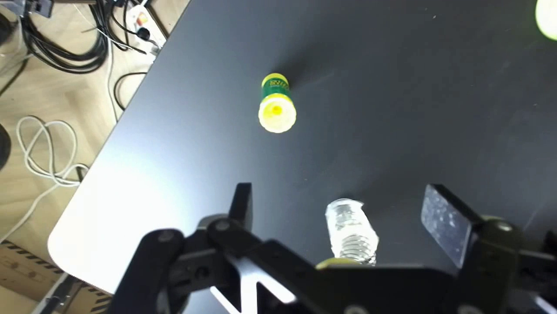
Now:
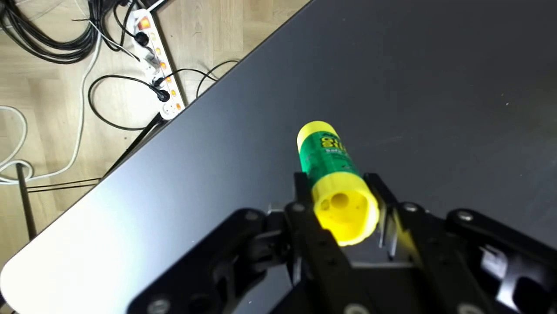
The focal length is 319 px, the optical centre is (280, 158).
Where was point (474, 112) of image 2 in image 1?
[401, 30]
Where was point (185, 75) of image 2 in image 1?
hidden
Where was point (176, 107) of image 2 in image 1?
hidden
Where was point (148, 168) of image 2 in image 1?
[123, 143]
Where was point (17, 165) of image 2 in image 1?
[77, 168]
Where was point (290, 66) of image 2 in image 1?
[209, 29]
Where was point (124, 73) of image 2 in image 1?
[139, 69]
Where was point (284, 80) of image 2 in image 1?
[208, 43]
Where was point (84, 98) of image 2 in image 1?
[112, 99]
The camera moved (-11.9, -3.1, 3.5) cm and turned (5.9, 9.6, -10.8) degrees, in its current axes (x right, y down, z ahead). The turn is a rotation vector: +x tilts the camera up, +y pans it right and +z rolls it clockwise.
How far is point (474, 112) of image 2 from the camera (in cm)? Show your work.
Match in image 1: (401, 30)
Lens distortion: small
Without the rotation = (401, 30) rotated by (-5.9, -9.6, 10.8) degrees = (357, 90)
Shift in x = 357 − 474 = -117 px
Pixels from centre = 357 − 280 = 77 px
Depth = (focal length × move right − pixels from centre × move ahead) ÷ shift = (319 × (-11.9) − 77 × 3.5) ÷ (-117) = (-3796.1 − 269.5) ÷ (-117) = -4065.6 ÷ (-117) = 34.7 cm
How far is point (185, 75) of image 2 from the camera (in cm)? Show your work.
Match in image 1: hidden, so can't triangulate
Depth by eye ≈ 102.0 cm
